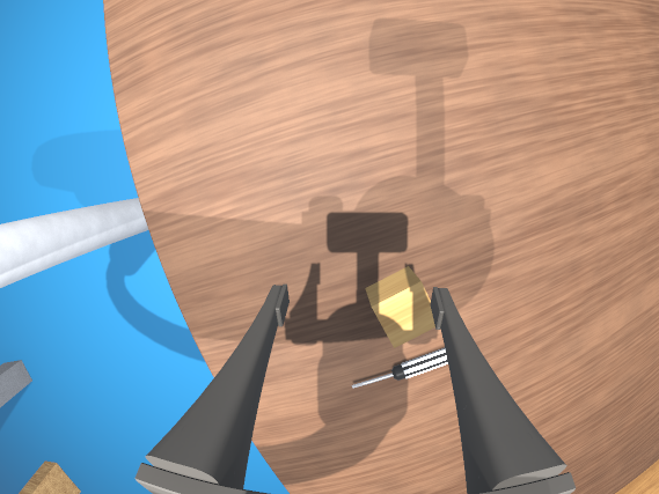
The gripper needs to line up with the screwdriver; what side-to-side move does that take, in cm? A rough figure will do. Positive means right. +5
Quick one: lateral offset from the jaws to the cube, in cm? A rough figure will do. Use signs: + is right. +3
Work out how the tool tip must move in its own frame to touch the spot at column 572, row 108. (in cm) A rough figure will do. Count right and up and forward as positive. (+20, +7, +18)
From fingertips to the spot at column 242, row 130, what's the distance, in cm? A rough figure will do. 17
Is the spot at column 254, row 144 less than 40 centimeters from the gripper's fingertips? Yes
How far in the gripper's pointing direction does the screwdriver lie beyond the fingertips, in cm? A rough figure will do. 8
